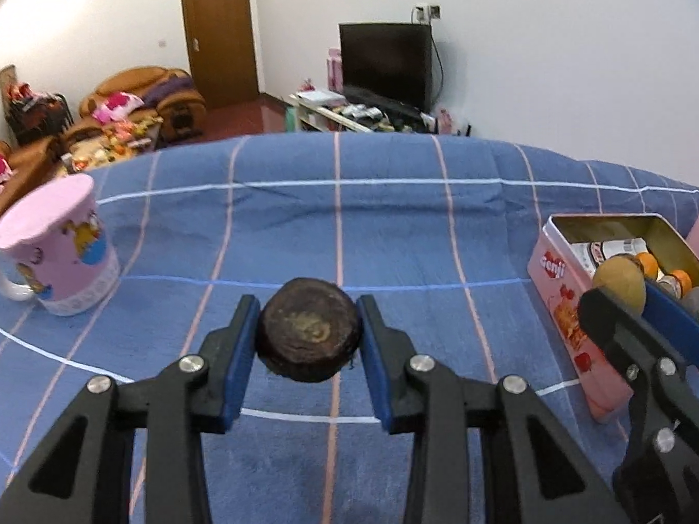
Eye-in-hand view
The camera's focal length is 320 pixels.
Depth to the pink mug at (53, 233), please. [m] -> 0.164 m.
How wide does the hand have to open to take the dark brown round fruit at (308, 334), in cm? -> 3.5 cm.
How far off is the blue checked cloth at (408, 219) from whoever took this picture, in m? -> 0.239 m.
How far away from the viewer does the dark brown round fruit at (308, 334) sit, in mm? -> 100 mm.
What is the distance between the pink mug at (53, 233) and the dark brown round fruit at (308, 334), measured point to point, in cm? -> 18.6 cm.
